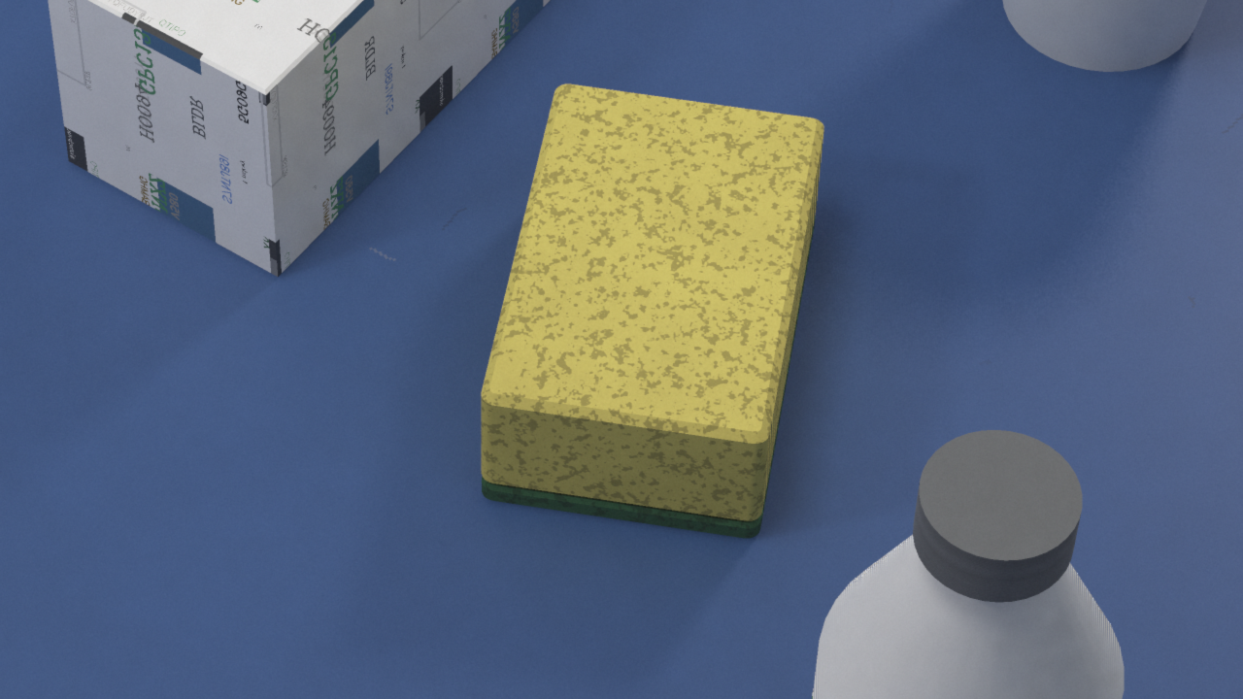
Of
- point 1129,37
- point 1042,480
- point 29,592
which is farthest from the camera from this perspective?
point 1129,37

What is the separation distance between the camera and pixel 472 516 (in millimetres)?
906

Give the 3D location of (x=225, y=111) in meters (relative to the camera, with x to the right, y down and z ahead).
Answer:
(-0.096, -0.058, 0.915)

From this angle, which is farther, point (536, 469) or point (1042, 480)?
point (536, 469)

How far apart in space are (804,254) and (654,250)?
0.043 m

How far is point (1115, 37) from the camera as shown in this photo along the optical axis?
39.08 inches

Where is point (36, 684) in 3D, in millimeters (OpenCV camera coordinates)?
(-136, 78, 872)

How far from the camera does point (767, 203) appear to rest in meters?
0.919

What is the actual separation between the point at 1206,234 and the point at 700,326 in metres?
0.155

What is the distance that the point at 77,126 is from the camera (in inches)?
37.82

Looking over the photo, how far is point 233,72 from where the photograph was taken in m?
0.903

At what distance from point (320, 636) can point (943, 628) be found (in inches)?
8.92

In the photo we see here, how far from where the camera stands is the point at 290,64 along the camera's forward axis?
2.970 ft

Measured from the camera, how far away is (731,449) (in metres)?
0.877

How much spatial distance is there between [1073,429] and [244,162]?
21.5cm

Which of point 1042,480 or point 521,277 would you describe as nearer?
point 1042,480

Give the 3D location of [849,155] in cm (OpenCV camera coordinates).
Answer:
(6.0, -5.1, 98.4)

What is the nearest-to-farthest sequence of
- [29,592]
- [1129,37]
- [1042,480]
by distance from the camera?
[1042,480] < [29,592] < [1129,37]

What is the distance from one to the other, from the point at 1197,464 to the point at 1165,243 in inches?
2.83

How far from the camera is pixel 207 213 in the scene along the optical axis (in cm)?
95.1

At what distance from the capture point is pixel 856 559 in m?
0.901

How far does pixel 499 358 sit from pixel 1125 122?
20.5cm

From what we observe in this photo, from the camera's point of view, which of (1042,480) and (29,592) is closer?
(1042,480)
